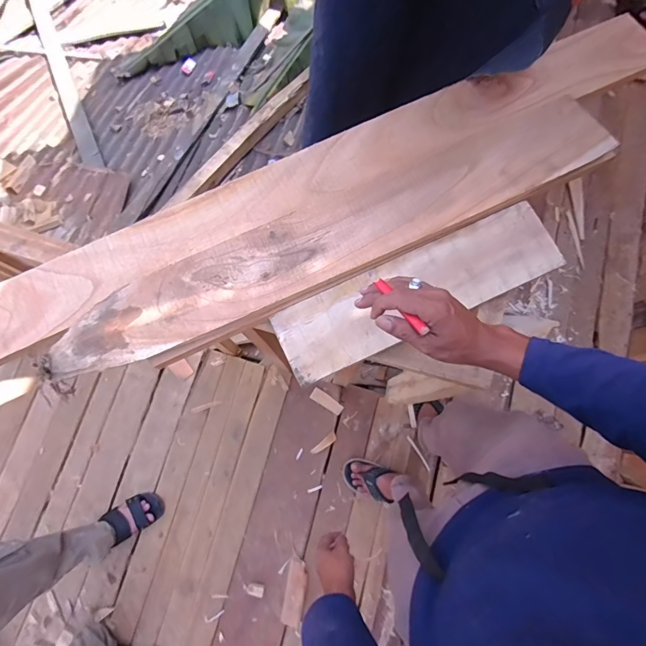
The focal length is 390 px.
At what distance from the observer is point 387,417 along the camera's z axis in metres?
1.332

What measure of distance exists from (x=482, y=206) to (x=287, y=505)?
109.4cm

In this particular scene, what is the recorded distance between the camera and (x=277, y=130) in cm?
224.8

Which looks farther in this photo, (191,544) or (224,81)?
(224,81)

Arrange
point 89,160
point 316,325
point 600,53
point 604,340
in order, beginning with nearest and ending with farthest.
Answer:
1. point 316,325
2. point 600,53
3. point 604,340
4. point 89,160

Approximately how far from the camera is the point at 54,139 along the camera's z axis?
2274 mm

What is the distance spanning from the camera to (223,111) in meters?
2.312

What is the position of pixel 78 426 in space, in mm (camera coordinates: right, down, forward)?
(-842, 357, 1346)

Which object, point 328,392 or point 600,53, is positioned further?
point 328,392

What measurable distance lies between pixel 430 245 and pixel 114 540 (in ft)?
4.251

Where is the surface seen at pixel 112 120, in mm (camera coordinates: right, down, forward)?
(-1282, -1238, 2379)

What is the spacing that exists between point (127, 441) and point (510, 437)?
4.055 ft

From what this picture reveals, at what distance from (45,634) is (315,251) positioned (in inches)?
60.08

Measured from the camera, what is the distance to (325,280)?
1.911 ft

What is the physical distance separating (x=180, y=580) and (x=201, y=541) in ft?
0.413

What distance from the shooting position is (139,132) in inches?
90.53

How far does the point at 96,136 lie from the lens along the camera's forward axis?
7.581 feet

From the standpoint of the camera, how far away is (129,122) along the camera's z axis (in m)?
2.358

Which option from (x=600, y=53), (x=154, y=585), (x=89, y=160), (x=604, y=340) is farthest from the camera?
(x=89, y=160)

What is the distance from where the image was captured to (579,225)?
1445 millimetres

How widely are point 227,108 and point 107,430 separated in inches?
75.82

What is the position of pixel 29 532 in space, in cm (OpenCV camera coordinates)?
(-93.0, 66.3, 123.7)

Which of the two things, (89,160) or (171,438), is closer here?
(171,438)
